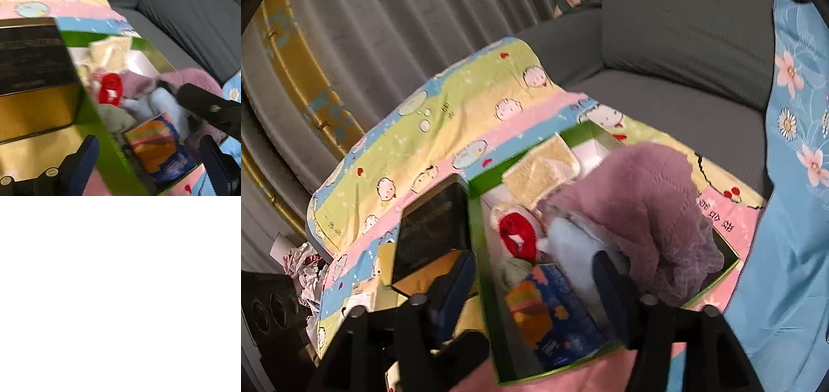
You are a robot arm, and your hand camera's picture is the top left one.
(1) Give the 3D distance separating the green box at (109, 152) and the black-and-gold tin at (24, 67).
Solution: Roughly 0.125 m.
(2) Need to know the nearer one: the grey sofa at (208, 17) or the surface at (65, 90).
Solution: The surface at (65, 90).
(3) What is the depth value of the black-and-gold tin at (24, 67)?
Solution: Roughly 0.162 m.
